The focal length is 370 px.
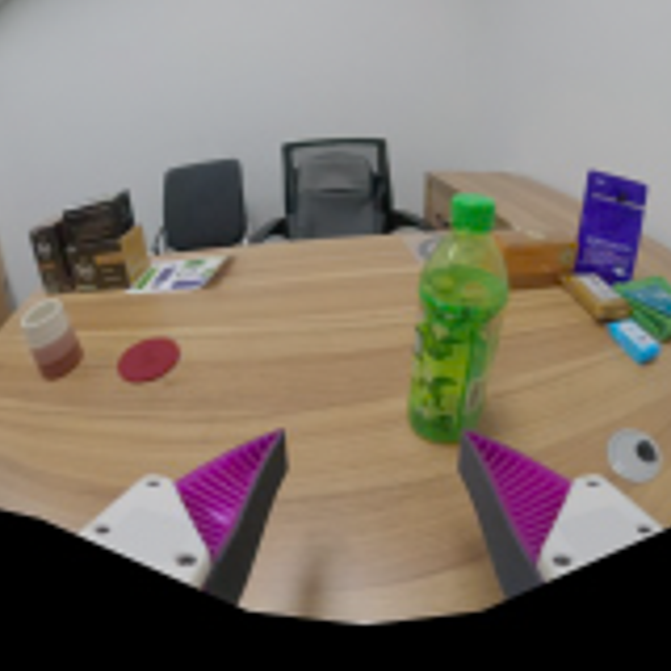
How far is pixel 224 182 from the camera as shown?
1744mm

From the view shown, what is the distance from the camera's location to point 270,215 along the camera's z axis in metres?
2.02

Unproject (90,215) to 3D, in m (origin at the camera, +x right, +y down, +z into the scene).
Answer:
(-0.384, -0.167, 0.446)

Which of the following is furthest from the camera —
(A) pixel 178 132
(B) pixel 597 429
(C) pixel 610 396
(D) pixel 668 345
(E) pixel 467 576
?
(A) pixel 178 132

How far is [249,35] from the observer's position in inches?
55.50

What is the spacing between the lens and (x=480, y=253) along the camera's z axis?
0.19 metres

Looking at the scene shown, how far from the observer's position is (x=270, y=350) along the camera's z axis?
1.258 feet

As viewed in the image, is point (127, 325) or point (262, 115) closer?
point (127, 325)

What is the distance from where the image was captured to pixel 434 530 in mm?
202

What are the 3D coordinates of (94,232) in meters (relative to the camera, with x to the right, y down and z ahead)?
(-0.381, -0.144, 0.461)

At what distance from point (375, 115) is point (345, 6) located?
686 millimetres

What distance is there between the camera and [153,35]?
130.6 cm

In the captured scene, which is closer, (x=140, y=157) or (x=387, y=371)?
(x=387, y=371)

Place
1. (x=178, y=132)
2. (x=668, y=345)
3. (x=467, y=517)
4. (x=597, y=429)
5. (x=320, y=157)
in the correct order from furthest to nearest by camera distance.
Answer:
(x=178, y=132) → (x=320, y=157) → (x=668, y=345) → (x=597, y=429) → (x=467, y=517)

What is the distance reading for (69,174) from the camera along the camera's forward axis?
5.534 ft

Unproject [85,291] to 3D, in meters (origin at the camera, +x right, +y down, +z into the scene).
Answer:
(-0.438, -0.061, 0.525)

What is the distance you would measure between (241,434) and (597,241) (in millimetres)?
538

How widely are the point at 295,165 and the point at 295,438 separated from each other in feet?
5.04

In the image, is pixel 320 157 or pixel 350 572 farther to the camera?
pixel 320 157

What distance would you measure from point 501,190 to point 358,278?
3.171ft

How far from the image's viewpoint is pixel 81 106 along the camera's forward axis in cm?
146.2

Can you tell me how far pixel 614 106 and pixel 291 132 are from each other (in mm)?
1586

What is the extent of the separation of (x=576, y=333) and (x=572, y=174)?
1108mm
